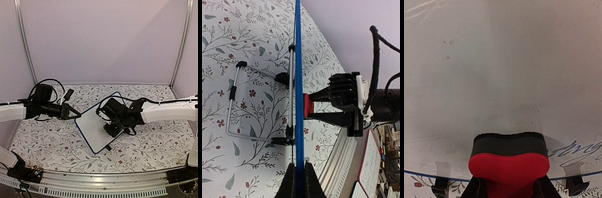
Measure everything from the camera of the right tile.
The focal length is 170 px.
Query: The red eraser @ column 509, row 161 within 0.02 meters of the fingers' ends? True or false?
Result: False.
